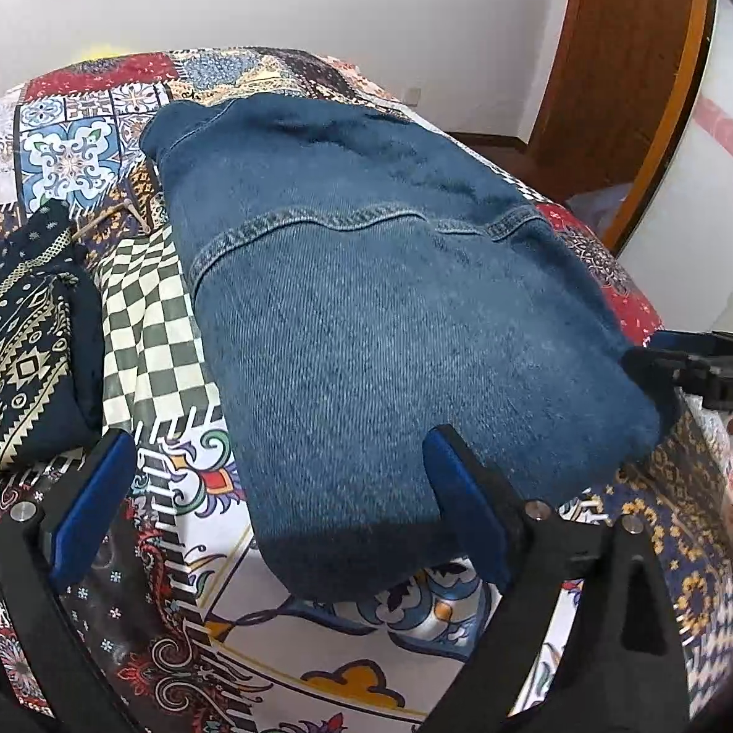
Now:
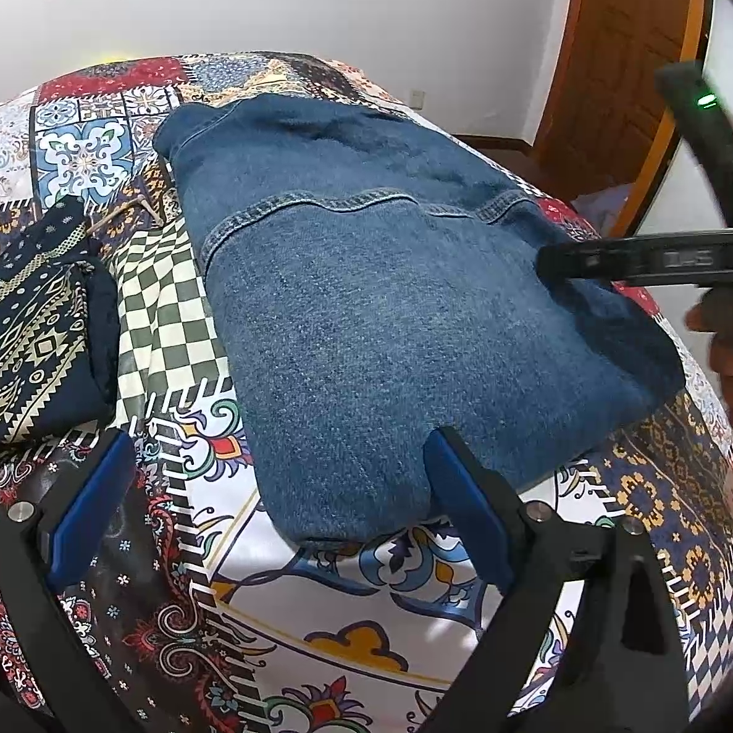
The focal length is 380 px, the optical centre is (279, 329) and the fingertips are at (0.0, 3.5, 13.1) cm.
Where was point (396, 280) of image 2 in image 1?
[406, 318]
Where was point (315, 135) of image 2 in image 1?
[313, 138]
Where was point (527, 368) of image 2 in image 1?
[540, 413]
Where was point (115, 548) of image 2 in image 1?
[106, 579]
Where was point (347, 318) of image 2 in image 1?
[354, 362]
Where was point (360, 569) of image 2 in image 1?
[357, 609]
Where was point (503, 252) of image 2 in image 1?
[515, 277]
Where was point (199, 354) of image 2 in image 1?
[187, 380]
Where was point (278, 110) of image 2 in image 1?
[273, 111]
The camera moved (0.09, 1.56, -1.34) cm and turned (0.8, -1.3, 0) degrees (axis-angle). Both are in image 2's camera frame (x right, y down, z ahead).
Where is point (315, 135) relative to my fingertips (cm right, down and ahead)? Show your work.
Match in image 1: (313, 138)
Lens distortion: too large to triangulate
Estimated depth ~ 24.8 cm
Right of the camera ~ 2.6 cm
Down from the camera ~ -14.0 cm
Offset = (right, down, depth) - fingertips = (2.6, -14.0, 24.8) - (0.0, 3.5, 13.1) = (2.6, -17.5, 11.7) cm
Between the fingers? no
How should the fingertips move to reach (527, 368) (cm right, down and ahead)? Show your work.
Match in image 1: (540, 413)
Lens distortion: too large to triangulate
Estimated depth ~ 12.4 cm
Right of the camera ~ 9.6 cm
Down from the camera ~ 1.5 cm
Offset = (right, down, depth) - fingertips = (9.6, 1.5, 12.4) - (0.0, 3.5, 13.1) = (9.6, -2.0, -0.7) cm
Between the fingers? no
